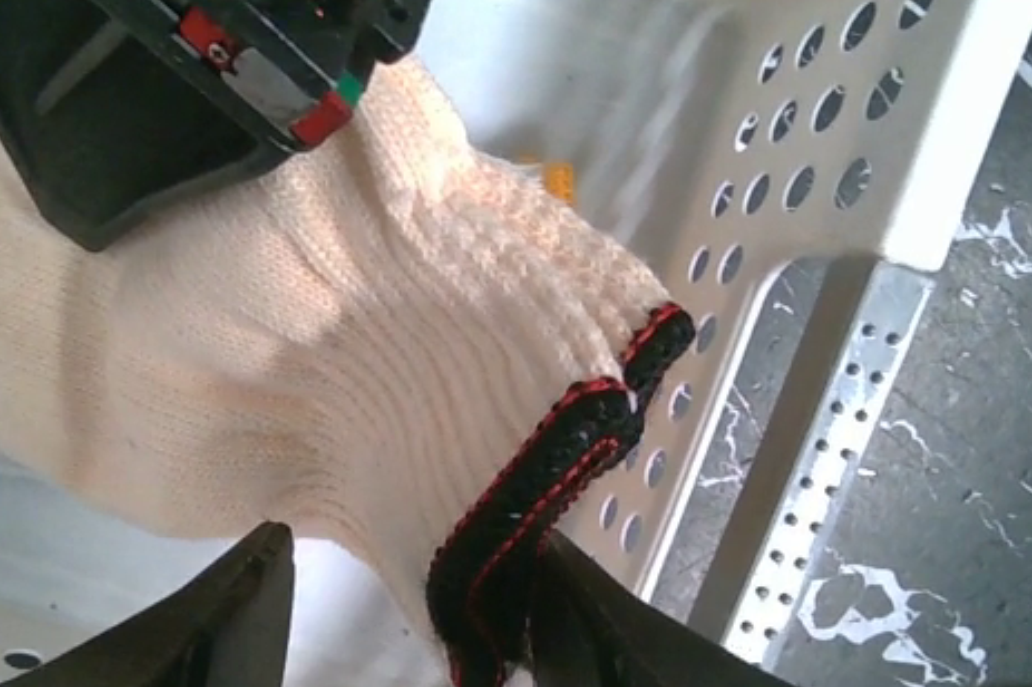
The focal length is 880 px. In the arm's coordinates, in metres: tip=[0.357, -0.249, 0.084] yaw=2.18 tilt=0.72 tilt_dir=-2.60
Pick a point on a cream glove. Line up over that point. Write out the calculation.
Cream glove: pixel (333, 351)
Going straight down, the gripper lands at: (408, 547)
Offset right in the picture ≈ -0.012 m
Offset up in the picture ≈ 0.033 m
Picture right, in the arm's axes = (cos(yaw), sin(yaw)) = (cos(2.18), sin(2.18)) = (-0.572, 0.820)
Picture up, in the arm's axes = (-sin(yaw), cos(yaw)) = (-0.820, -0.572)
Move = offset right * picture right + offset up * picture up = -0.012 * (-0.572, 0.820) + 0.033 * (-0.820, -0.572) = (-0.020, -0.029) m
Target = tip + move = (0.357, -0.249) + (-0.020, -0.029) = (0.337, -0.278) m
Length of the move = sqrt((-0.020)^2 + (-0.029)^2) = 0.035 m
Already lined up (within 0.02 m)? 0.035 >= 0.02, so no
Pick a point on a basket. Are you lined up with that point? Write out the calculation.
Basket: pixel (765, 74)
Going straight down, the gripper lands at: (408, 547)
Offset right in the picture ≈ 0.080 m
Offset up in the picture ≈ 0.090 m
Picture right, in the arm's axes = (cos(yaw), sin(yaw)) = (cos(2.18), sin(2.18)) = (-0.572, 0.820)
Picture up, in the arm's axes = (-sin(yaw), cos(yaw)) = (-0.820, -0.572)
Move = offset right * picture right + offset up * picture up = 0.080 * (-0.572, 0.820) + 0.090 * (-0.820, -0.572) = (-0.120, 0.014) m
Target = tip + move = (0.357, -0.249) + (-0.120, 0.014) = (0.237, -0.235) m
Length of the move = sqrt((-0.120)^2 + 0.014^2) = 0.121 m
Lined up (within 0.02 m)? 0.121 >= 0.02, so no
